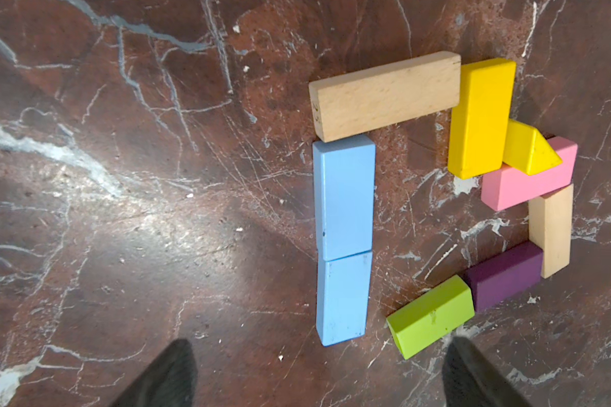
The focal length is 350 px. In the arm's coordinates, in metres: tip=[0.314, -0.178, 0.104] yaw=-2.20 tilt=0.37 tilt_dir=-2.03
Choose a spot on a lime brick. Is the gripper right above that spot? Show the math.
Lime brick: pixel (428, 315)
Going straight down, the gripper lands at: (255, 193)
Gap right in the image ≈ 0.109 m
Gap up in the image ≈ -0.104 m
Image right, in the arm's axes = (cos(yaw), sin(yaw)) = (cos(-2.20), sin(-2.20)) = (-0.589, -0.808)
Image up, in the arm's axes = (-sin(yaw), cos(yaw)) = (0.808, -0.589)
Move = gap right × image right + gap up × image up = 0.109 × (-0.589, -0.808) + (-0.104) × (0.808, -0.589) = (-0.148, -0.027) m
Goal = tip + move = (0.314, -0.178) + (-0.148, -0.027) = (0.166, -0.205) m
Length of the move = √((-0.148)² + (-0.027)²) = 0.150 m
Lined up (within 0.02 m)? 0.150 ≥ 0.02, so no
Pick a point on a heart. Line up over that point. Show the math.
Heart: pixel (385, 94)
Going straight down, the gripper lands at: (255, 193)
Gap right in the image ≈ 0.062 m
Gap up in the image ≈ 0.047 m
Image right, in the arm's axes = (cos(yaw), sin(yaw)) = (cos(-2.20), sin(-2.20)) = (-0.589, -0.808)
Image up, in the arm's axes = (-sin(yaw), cos(yaw)) = (0.808, -0.589)
Move = gap right × image right + gap up × image up = 0.062 × (-0.589, -0.808) + 0.047 × (0.808, -0.589) = (0.001, -0.078) m
Goal = tip + move = (0.314, -0.178) + (0.001, -0.078) = (0.315, -0.256) m
Length of the move = √(0.001² + (-0.078)²) = 0.078 m
Already lined up (within 0.02 m)? 0.078 ≥ 0.02, so no
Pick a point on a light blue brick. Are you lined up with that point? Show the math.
Light blue brick: pixel (341, 297)
Going straight down, the gripper lands at: (255, 193)
Gap right in the image ≈ 0.043 m
Gap up in the image ≈ -0.065 m
Image right, in the arm's axes = (cos(yaw), sin(yaw)) = (cos(-2.20), sin(-2.20)) = (-0.589, -0.808)
Image up, in the arm's axes = (-sin(yaw), cos(yaw)) = (0.808, -0.589)
Move = gap right × image right + gap up × image up = 0.043 × (-0.589, -0.808) + (-0.065) × (0.808, -0.589) = (-0.078, 0.004) m
Goal = tip + move = (0.314, -0.178) + (-0.078, 0.004) = (0.236, -0.174) m
Length of the move = √((-0.078)² + 0.004²) = 0.078 m
Lined up (within 0.02 m)? 0.078 ≥ 0.02, so no
